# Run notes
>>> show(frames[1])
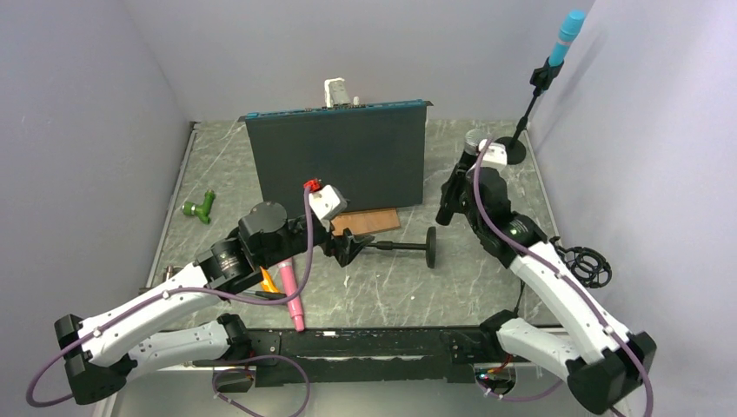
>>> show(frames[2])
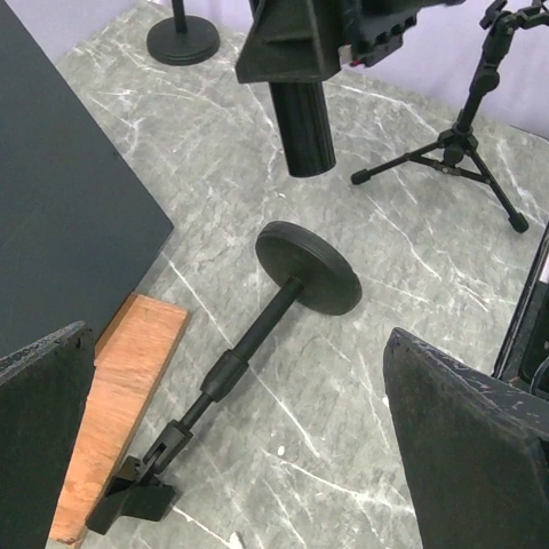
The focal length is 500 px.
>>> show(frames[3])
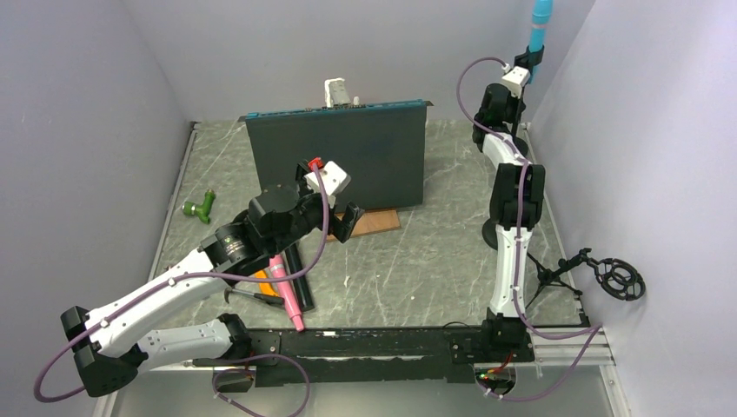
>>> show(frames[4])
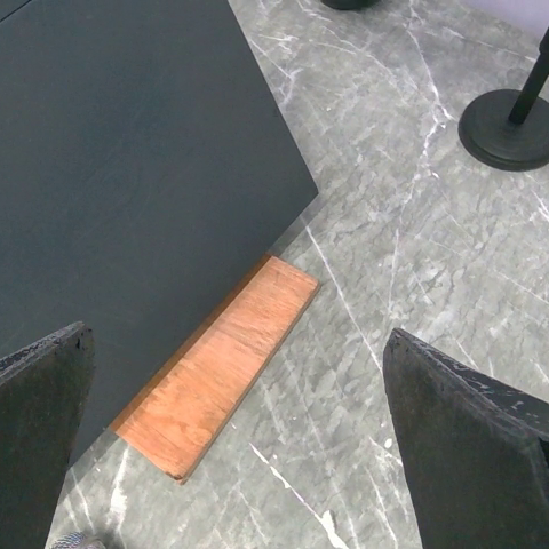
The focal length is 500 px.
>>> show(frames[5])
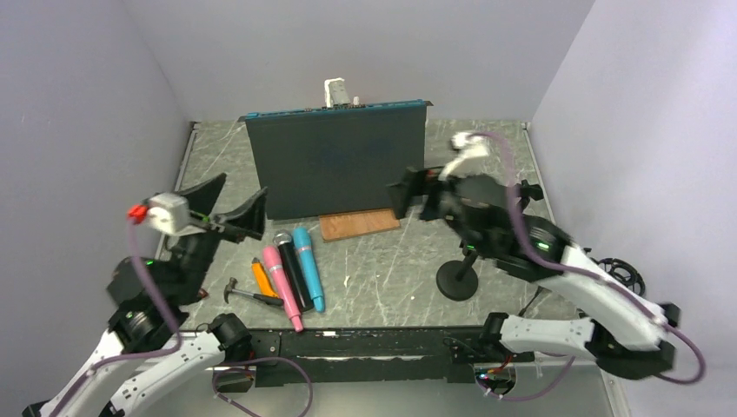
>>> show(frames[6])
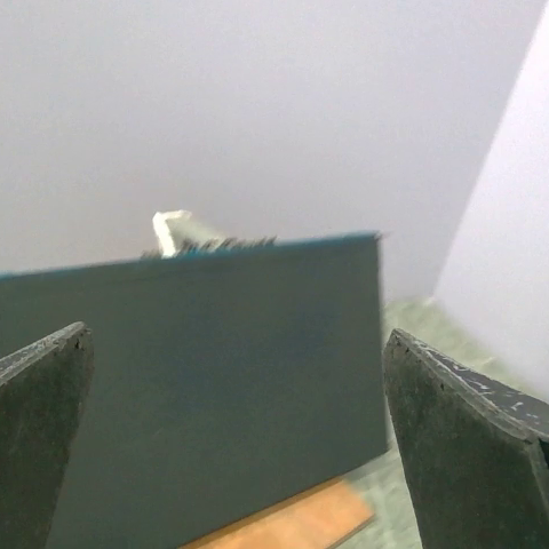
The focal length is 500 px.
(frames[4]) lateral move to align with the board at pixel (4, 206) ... Left 0.160 metres.
